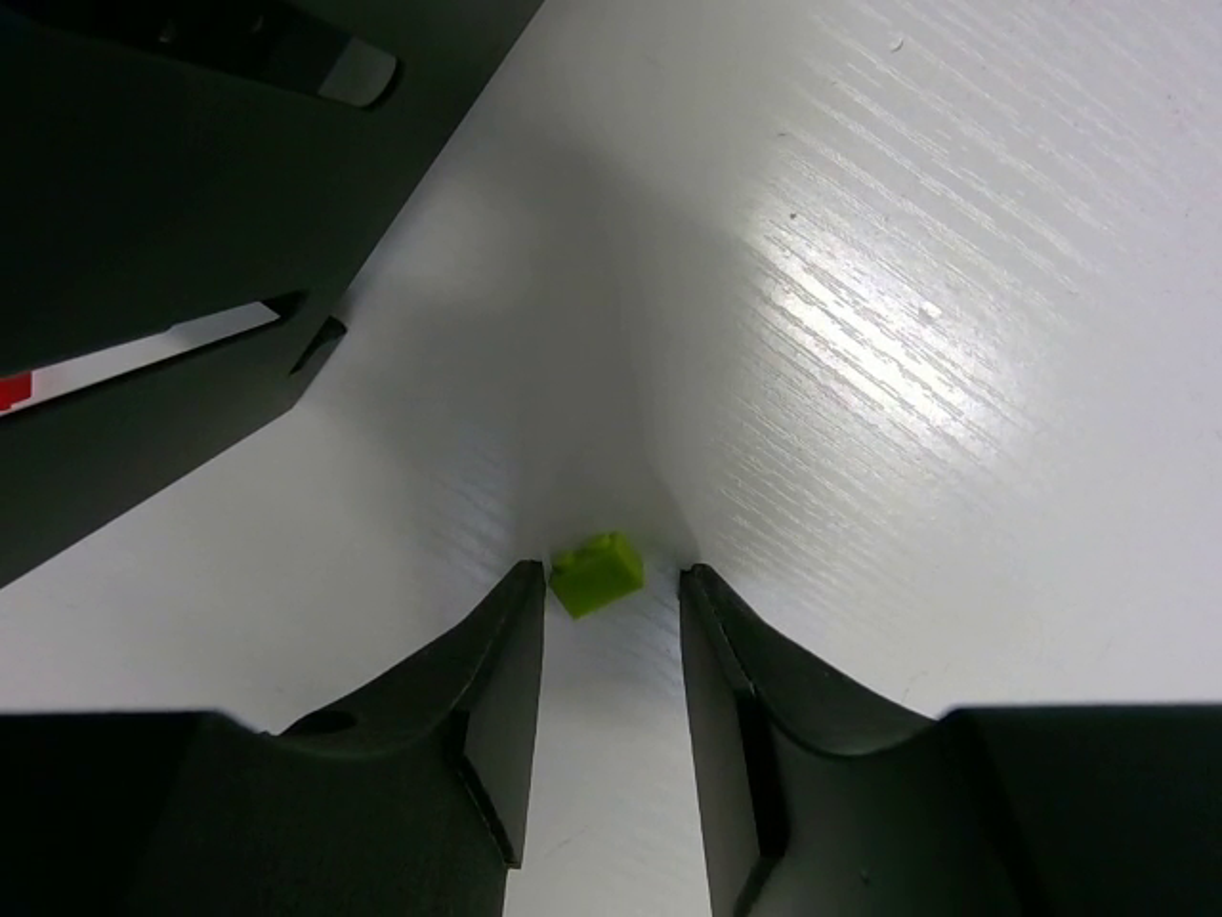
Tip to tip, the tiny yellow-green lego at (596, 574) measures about 18 millimeters.
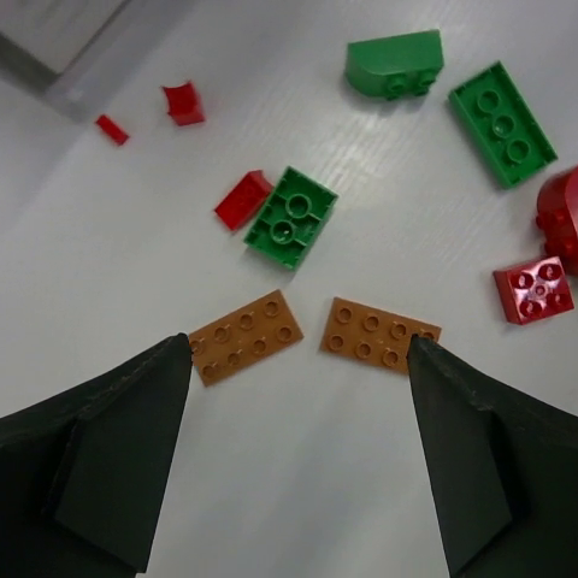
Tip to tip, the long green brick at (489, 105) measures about 63 millimeters.
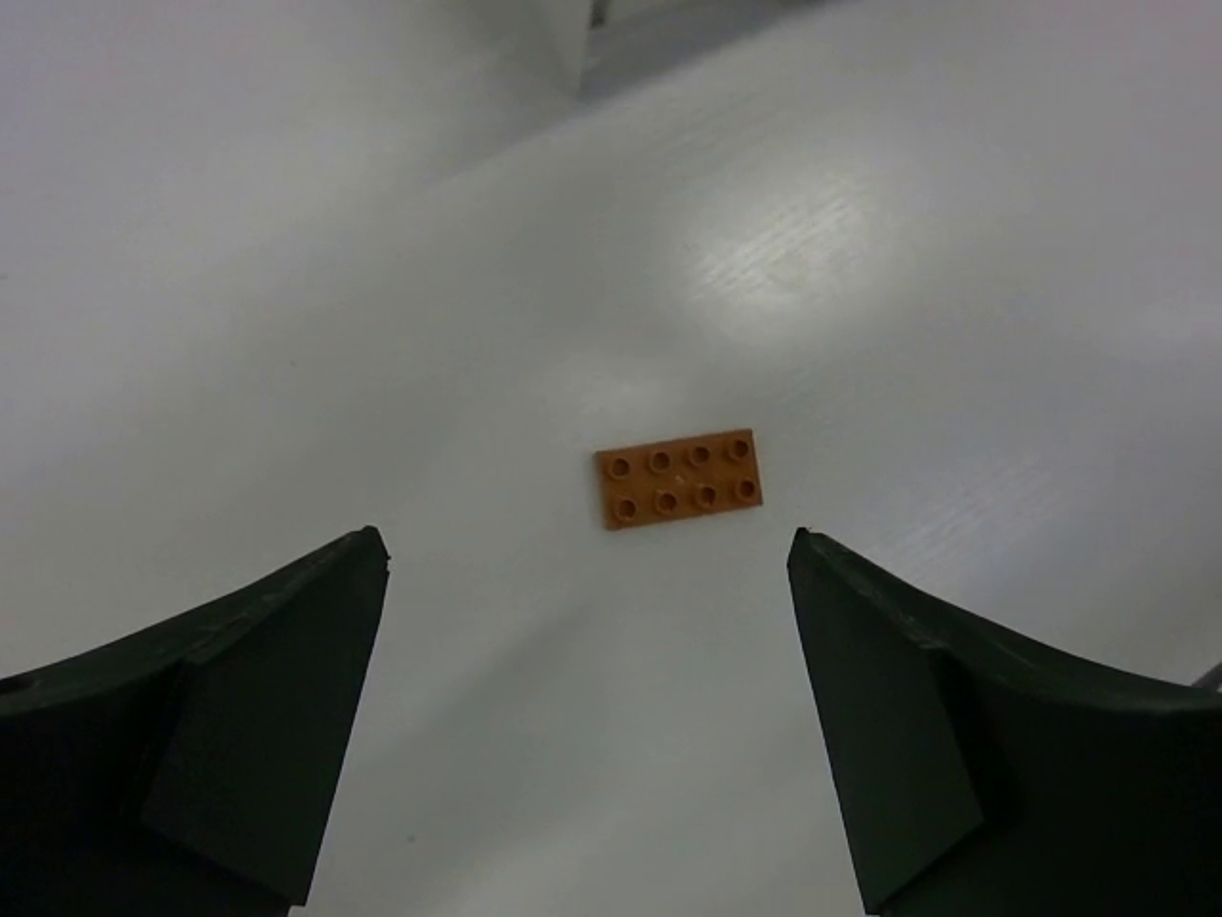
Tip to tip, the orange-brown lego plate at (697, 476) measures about 63 millimeters.
